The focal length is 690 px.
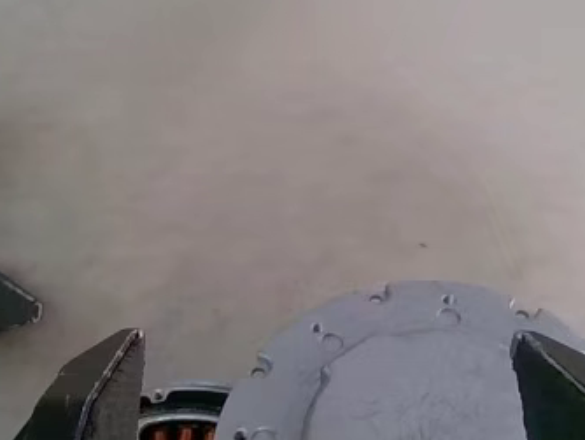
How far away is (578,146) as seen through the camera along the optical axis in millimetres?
217

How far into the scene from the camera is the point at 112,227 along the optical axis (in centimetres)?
22.6

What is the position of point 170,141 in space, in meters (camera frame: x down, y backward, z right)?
(-0.028, -0.245, -0.044)

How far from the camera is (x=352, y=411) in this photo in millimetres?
130

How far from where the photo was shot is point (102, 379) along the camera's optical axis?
8.4cm

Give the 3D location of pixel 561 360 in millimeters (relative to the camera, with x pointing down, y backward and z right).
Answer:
(19, -94, 36)

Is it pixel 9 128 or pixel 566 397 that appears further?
pixel 9 128

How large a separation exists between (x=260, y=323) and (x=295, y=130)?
2.89 inches

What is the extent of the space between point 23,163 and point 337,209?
11.9 centimetres

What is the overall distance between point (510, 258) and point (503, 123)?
0.173 ft

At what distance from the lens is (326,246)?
0.207 metres

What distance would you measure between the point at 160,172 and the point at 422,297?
0.397 ft

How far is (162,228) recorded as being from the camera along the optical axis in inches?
8.76

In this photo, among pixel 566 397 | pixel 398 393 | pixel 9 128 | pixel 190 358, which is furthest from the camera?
pixel 9 128

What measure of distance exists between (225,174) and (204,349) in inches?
2.52

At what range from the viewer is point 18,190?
0.241m

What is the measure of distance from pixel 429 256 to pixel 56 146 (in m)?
0.142

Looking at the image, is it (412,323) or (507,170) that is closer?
(412,323)

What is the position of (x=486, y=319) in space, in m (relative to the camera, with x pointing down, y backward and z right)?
(0.021, -0.143, 0.039)

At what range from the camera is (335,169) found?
224mm

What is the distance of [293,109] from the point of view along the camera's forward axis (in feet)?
0.799

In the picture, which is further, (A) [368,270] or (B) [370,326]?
(A) [368,270]

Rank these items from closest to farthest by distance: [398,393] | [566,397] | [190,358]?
[566,397]
[398,393]
[190,358]
